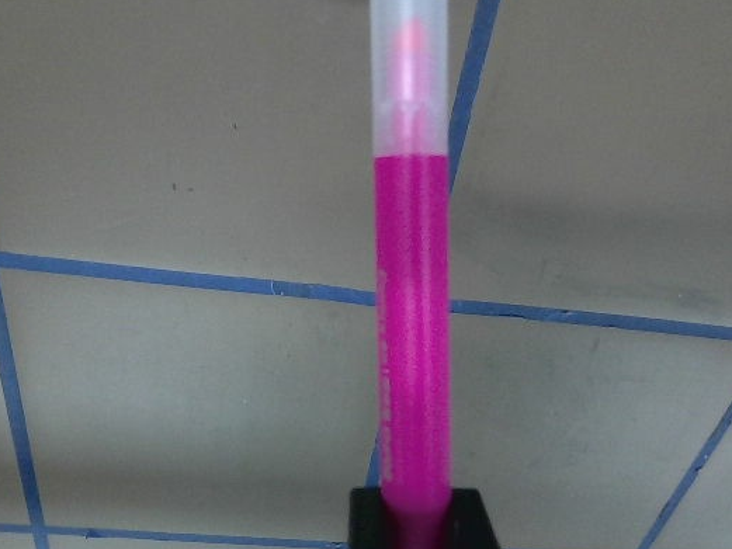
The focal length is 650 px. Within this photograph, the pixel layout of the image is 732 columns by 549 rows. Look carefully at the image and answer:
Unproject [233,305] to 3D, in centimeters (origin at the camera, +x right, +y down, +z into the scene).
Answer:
(-7.7, 1.8, 38.2)

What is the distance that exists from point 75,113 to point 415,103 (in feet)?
0.797

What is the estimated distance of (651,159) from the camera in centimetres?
34.5

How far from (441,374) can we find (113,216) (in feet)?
0.863

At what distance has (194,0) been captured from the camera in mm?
293

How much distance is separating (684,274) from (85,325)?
0.355m

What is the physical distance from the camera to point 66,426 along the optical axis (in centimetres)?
42.7

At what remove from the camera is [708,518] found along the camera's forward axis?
0.516 m

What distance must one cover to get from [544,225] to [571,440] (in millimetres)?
179

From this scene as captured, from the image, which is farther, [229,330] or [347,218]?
[229,330]

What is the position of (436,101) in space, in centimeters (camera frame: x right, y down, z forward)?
(1.4, -3.5, 13.2)

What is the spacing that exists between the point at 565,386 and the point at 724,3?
0.783ft

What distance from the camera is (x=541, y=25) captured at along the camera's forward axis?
0.306 m

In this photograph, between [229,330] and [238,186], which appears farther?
[229,330]

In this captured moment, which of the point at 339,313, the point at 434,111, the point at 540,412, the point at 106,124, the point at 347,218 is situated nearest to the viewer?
the point at 434,111

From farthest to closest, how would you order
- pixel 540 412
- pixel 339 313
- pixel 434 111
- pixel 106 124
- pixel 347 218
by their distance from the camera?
pixel 540 412
pixel 339 313
pixel 347 218
pixel 106 124
pixel 434 111

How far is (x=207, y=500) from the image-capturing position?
47.4 cm

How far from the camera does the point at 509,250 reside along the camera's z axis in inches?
14.61

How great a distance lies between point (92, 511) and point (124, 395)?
12.4cm

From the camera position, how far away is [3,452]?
437 millimetres

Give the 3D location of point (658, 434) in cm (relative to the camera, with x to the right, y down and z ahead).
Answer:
(20.7, 11.4, 46.0)

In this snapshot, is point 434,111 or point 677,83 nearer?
point 434,111

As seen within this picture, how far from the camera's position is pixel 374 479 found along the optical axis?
0.470m
